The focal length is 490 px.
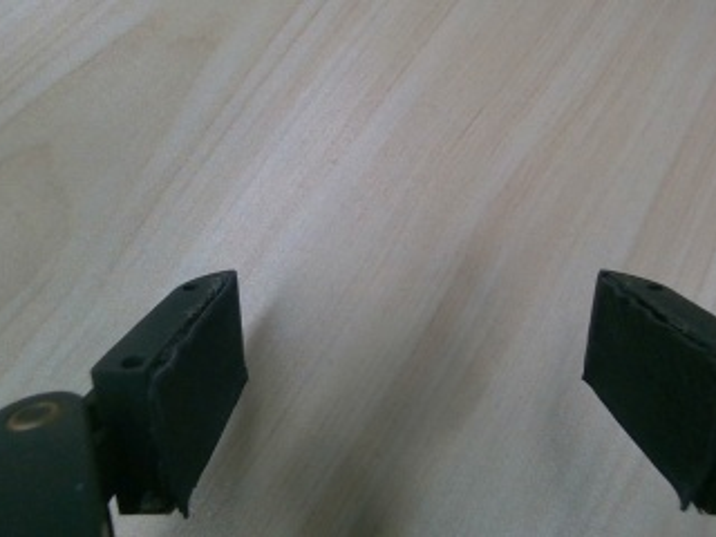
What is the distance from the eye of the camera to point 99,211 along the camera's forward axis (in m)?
0.125

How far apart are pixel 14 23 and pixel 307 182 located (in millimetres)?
92

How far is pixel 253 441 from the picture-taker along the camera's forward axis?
0.377ft

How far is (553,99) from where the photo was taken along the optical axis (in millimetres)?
146

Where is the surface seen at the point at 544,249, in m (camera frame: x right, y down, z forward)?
(0.052, -0.005, 0.134)

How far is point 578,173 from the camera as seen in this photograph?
0.141m

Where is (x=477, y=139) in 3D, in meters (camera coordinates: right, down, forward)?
(0.035, -0.037, 0.140)

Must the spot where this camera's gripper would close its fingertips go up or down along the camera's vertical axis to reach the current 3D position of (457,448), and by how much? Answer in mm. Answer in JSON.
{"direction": "down", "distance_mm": 37}

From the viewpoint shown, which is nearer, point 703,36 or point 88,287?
point 88,287

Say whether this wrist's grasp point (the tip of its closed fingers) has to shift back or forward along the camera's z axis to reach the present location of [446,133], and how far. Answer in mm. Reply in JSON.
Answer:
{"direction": "forward", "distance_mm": 27}

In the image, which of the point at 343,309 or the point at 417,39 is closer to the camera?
the point at 343,309

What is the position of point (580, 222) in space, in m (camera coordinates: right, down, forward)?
(0.064, -0.013, 0.137)

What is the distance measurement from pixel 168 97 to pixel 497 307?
0.349ft

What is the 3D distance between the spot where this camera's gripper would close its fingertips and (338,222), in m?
0.031

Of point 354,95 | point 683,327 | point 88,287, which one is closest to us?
point 683,327

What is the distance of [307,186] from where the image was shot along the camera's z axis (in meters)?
0.132

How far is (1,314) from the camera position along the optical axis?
0.116 metres

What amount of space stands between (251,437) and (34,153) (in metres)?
0.092

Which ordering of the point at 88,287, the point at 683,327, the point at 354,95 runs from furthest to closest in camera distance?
1. the point at 354,95
2. the point at 88,287
3. the point at 683,327

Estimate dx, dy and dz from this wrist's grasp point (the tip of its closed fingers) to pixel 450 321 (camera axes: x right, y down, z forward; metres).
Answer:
(0.012, 0.006, 0.013)

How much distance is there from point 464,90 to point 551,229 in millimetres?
49

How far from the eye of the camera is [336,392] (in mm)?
119

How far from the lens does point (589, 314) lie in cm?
13.1

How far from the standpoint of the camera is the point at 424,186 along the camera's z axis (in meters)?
0.135

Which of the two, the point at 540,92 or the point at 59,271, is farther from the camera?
the point at 540,92

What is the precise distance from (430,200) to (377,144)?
0.072ft

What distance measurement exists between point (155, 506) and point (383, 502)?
0.062 meters
